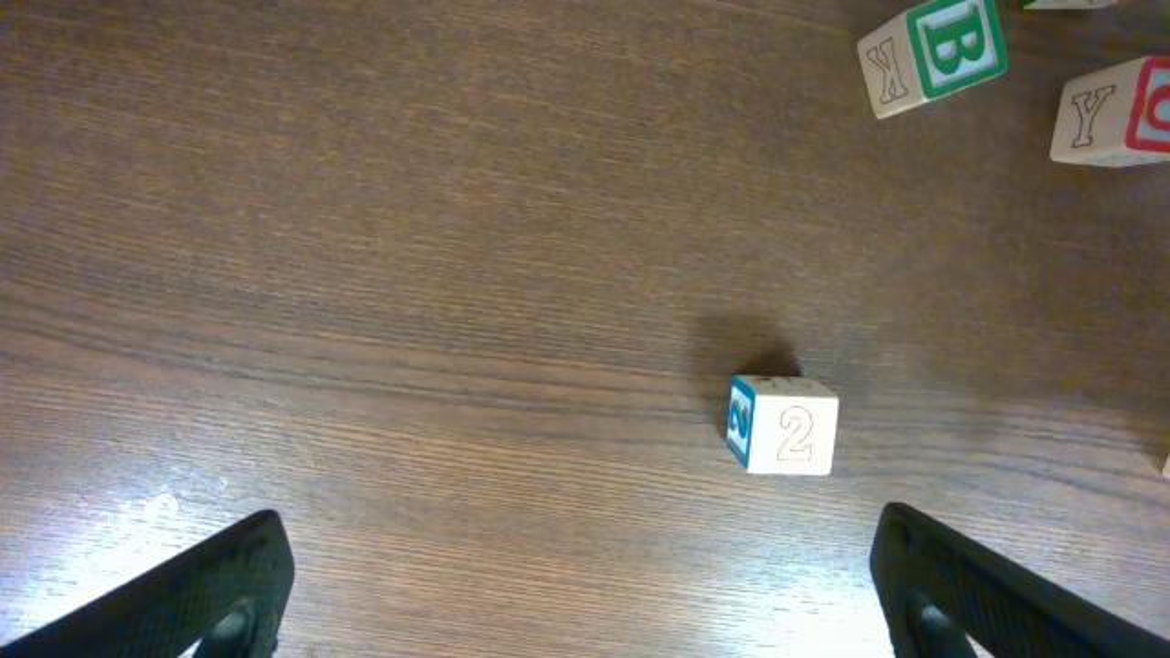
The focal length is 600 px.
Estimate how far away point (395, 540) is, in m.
0.240
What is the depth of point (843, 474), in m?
0.245
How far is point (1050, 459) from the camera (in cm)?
24.8
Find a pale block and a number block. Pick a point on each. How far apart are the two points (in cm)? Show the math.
Pale block: pixel (1110, 134), depth ≈ 20.5 cm
Number block: pixel (781, 410), depth ≈ 20.8 cm
Offset across the image ≈ 14.9 cm
Depth offset = 20.8 − 20.5 = 0.3 cm
Straight-line distance = √(offset across the image² + depth offset²) = √(14.9² + 0.3²) = 14.9 cm
